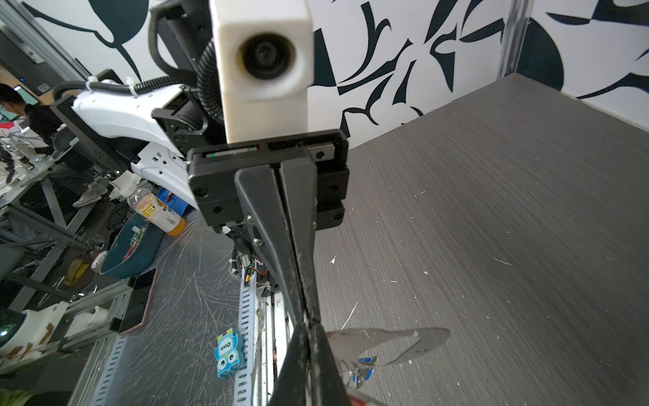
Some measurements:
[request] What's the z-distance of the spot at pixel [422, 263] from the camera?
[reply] 0.418 metres.
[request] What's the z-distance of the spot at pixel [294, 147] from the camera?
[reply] 0.136 metres.
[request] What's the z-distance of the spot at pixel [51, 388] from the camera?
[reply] 0.578 metres.
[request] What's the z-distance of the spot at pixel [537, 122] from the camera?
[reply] 0.503 metres.
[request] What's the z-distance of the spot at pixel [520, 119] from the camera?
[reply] 0.524 metres.
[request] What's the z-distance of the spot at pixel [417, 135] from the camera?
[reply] 0.617 metres.
